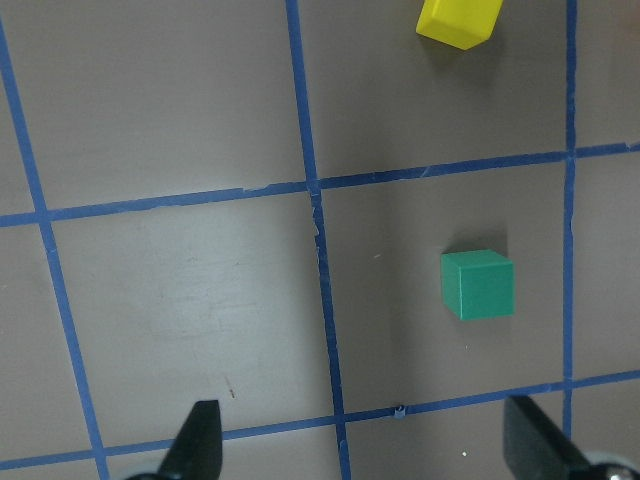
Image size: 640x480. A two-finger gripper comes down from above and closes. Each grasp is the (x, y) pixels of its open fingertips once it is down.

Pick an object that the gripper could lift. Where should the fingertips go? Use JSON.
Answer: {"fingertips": [[457, 323], [492, 236]]}

